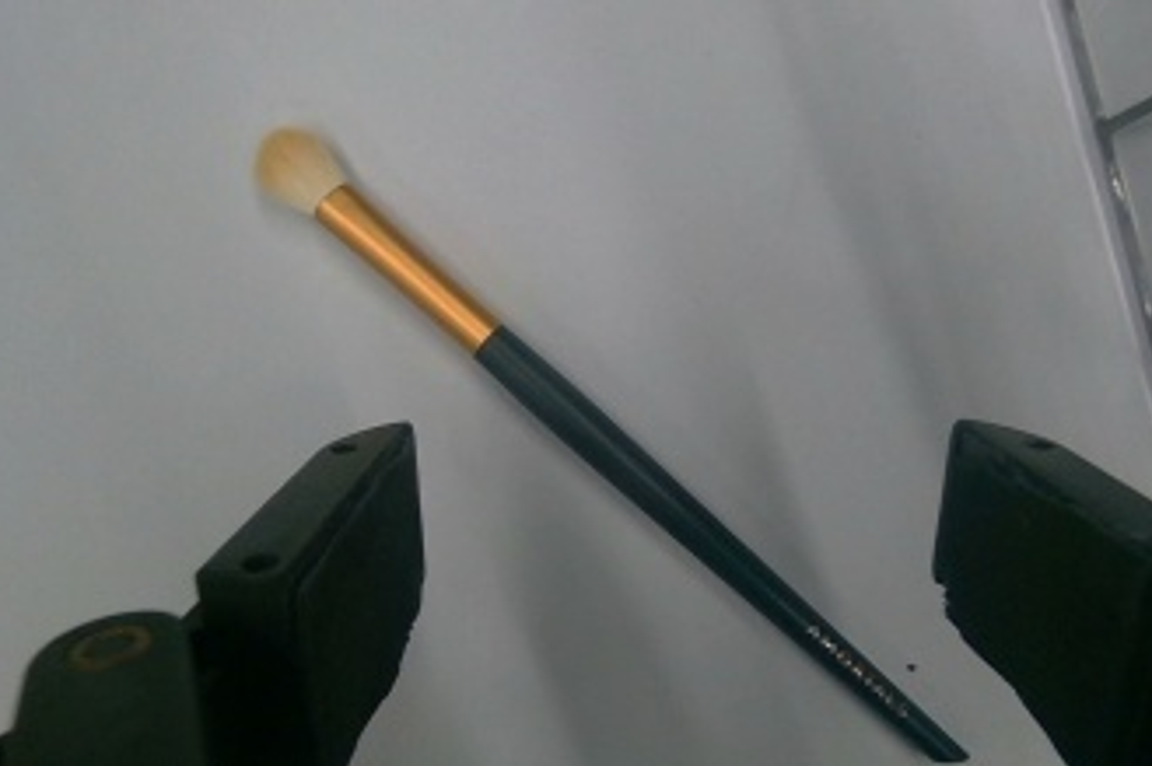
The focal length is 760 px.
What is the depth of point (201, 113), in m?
0.127
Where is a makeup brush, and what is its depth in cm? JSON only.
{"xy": [299, 176], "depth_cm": 12.0}
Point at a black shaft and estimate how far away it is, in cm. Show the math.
Location: (547, 393)
Edge pixels: (488, 340), (951, 761)
Apparent size = sqrt((951 - 488)^2 + (761 - 340)^2) = 626 px
Actual size: about 10.8 cm
Distance from the camera = focal length * actual size / apparent size = 760 * 10.8 / 626 = 13.1 cm
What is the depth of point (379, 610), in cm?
8.2
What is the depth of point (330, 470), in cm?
8.2
